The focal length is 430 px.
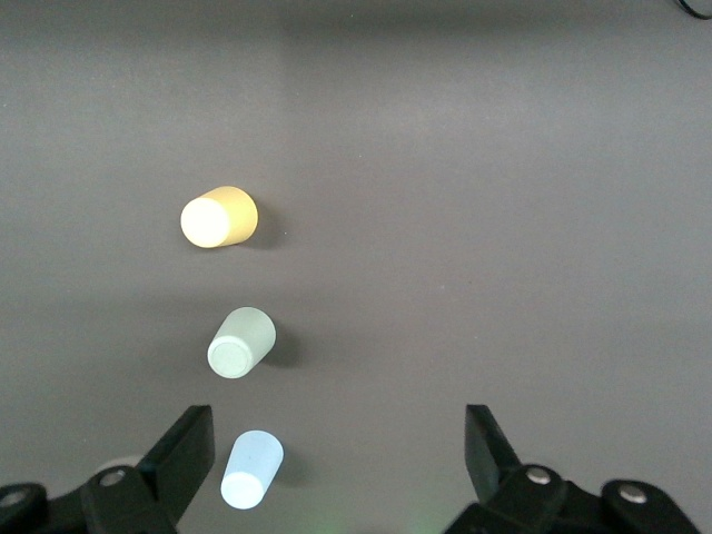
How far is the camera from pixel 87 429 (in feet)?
2.12

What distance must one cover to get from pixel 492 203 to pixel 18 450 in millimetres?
790

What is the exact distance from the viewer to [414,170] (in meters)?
0.55

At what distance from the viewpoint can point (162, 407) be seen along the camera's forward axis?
0.64m

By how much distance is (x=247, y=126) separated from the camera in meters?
0.54

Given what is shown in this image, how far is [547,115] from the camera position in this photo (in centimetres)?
52.8

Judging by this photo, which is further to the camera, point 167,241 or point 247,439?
point 247,439

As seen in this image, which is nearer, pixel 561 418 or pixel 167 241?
pixel 167 241

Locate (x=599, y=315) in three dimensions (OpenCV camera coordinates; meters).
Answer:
(0.330, 0.064, 0.587)

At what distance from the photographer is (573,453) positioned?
2.092 feet

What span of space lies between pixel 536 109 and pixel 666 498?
0.52 meters

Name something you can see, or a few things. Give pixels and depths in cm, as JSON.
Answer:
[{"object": "cups", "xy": [241, 344], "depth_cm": 51.9}]

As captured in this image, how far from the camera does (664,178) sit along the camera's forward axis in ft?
1.78

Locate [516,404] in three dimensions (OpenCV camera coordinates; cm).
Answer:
(22.9, 19.7, 62.1)

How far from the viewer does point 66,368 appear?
623 millimetres

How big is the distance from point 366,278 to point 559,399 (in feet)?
1.09

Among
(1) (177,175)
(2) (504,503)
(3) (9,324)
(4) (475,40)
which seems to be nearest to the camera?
(2) (504,503)

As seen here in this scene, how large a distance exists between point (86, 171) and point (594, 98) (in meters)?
0.65
